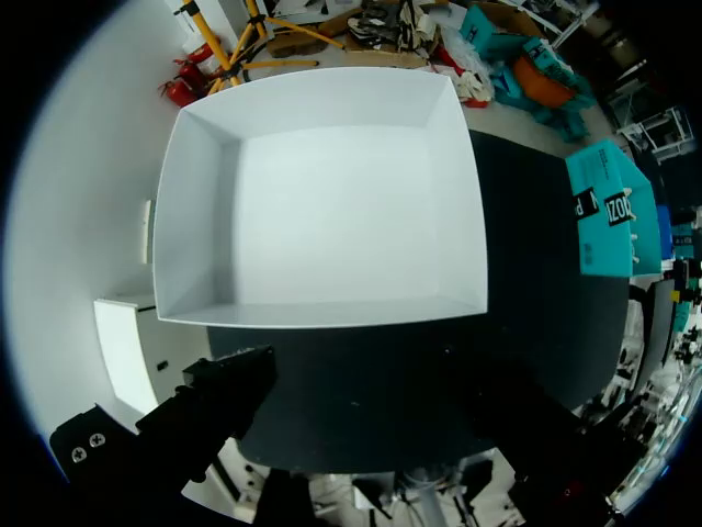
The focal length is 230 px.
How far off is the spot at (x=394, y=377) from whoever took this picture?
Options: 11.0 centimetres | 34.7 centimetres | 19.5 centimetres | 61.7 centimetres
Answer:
34.7 centimetres
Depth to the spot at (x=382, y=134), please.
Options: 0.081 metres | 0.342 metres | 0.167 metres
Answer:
0.342 metres
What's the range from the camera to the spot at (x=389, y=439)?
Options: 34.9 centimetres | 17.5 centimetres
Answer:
34.9 centimetres
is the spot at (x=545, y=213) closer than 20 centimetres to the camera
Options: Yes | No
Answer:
No
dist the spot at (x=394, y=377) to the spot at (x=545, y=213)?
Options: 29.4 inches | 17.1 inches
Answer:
17.1 inches
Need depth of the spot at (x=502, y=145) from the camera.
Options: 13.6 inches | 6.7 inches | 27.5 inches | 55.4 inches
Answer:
13.6 inches
